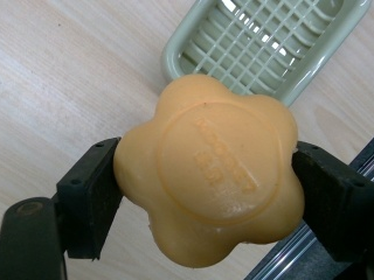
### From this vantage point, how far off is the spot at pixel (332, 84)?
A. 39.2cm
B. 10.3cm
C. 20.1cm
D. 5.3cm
C.

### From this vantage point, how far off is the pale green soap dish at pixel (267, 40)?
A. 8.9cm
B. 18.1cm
B.

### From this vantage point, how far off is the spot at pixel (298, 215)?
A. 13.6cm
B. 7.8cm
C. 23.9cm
B.

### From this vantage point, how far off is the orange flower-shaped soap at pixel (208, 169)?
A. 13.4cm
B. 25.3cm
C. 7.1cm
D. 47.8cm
C.

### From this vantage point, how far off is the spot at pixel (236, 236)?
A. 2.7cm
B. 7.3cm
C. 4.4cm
B.

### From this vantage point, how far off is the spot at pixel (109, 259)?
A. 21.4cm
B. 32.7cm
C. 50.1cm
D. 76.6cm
A.

